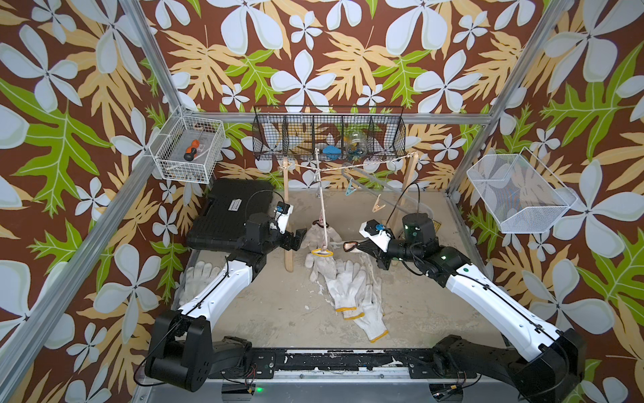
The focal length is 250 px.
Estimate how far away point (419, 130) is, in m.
1.015
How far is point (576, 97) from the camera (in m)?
0.652
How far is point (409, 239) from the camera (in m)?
0.604
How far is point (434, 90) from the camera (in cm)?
89.3
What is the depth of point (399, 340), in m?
0.809
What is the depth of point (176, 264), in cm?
93.5
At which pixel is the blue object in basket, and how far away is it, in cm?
(330, 151), 95.9 cm
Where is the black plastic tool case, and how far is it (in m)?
(222, 219), 1.034 m
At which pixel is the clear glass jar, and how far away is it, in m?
(357, 147), 1.002 m
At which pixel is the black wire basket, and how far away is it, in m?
(303, 132), 1.009 m
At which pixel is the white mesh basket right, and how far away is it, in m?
(522, 194), 0.827 m
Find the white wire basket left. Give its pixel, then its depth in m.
(189, 147), 0.816 m
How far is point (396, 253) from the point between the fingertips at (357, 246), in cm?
13.1
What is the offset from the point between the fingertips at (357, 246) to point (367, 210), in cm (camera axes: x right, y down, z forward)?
4.6, -10.9, 8.6
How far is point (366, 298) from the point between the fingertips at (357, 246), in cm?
23.7
